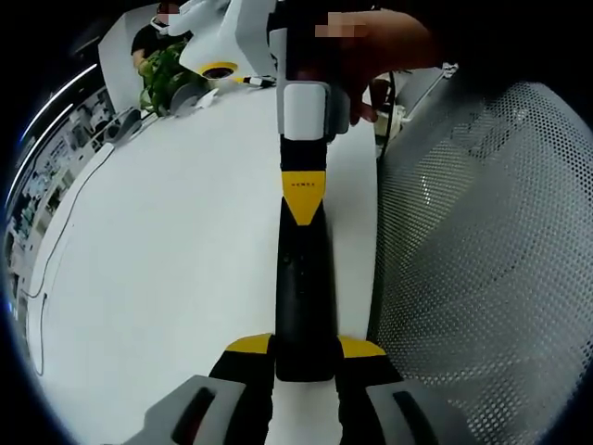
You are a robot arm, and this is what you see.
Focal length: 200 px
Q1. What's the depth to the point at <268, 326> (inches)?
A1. 5 inches.

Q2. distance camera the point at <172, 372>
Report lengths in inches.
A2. 4 inches.

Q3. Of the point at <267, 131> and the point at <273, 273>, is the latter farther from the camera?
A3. No.

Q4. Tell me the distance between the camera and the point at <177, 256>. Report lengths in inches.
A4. 6 inches.

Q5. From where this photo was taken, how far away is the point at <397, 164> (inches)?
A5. 7 inches.

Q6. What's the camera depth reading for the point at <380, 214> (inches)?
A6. 7 inches.

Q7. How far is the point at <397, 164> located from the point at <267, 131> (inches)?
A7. 8 inches.

